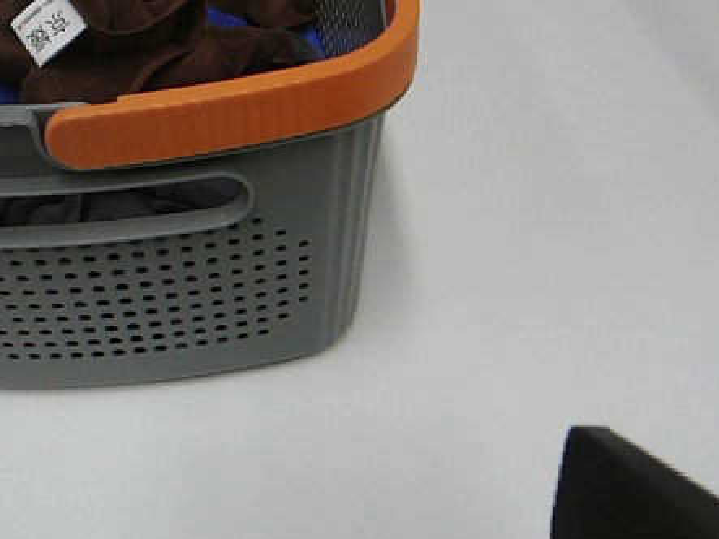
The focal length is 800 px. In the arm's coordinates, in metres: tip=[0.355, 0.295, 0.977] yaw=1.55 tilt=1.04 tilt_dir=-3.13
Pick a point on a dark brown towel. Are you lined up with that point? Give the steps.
Dark brown towel: pixel (151, 4)
Going straight down, the gripper lands: below the picture
Offset right in the picture ≈ -0.068 m
Offset up in the picture ≈ 0.338 m
Picture right, in the arm's axes = (cos(yaw), sin(yaw)) = (cos(1.55), sin(1.55)) = (0.021, 1.000)
Picture up, in the arm's axes = (-sin(yaw), cos(yaw)) = (-1.000, 0.021)
Move = offset right * picture right + offset up * picture up = -0.068 * (0.021, 1.000) + 0.338 * (-1.000, 0.021) = (-0.339, -0.061) m
New position = tip + move = (0.355, 0.295) + (-0.339, -0.061) = (0.016, 0.234) m
Length of the move = sqrt((-0.339)^2 + (-0.061)^2) = 0.344 m
Lined up (within 0.02 m)? 0.344 >= 0.02, so no
